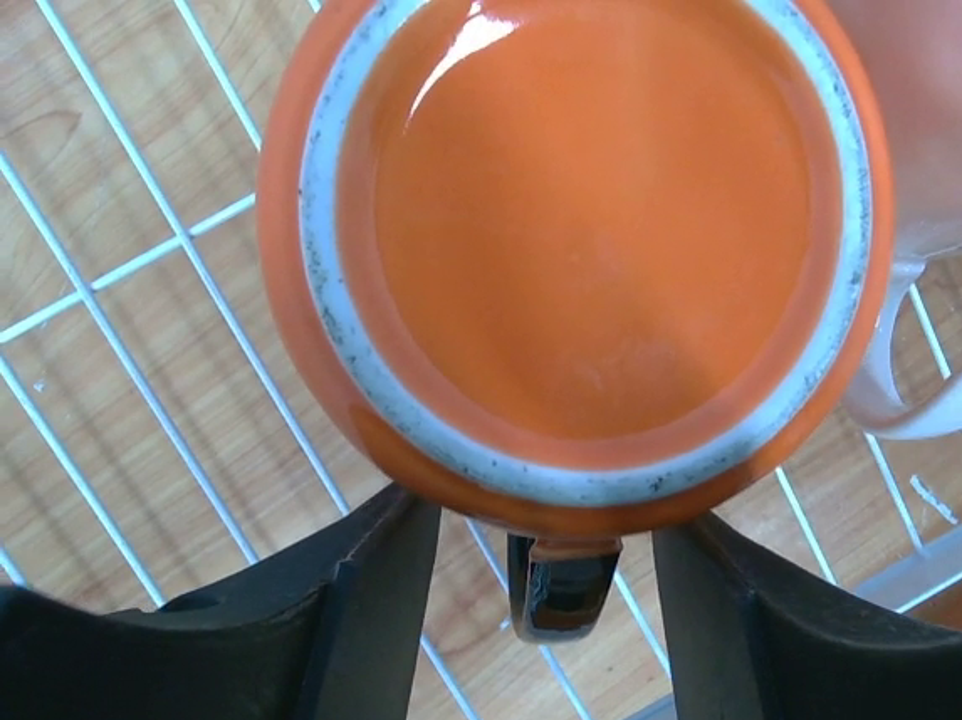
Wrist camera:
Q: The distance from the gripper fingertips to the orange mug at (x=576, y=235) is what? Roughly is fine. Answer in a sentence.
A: Measured at the fingertips, my distance to the orange mug at (x=576, y=235) is 3 inches.
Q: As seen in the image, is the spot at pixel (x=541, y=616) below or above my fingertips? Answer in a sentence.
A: The spot at pixel (x=541, y=616) appears below the fingertips in the image.
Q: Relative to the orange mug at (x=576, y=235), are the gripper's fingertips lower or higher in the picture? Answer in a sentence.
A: The gripper's fingertips are lower in the picture.
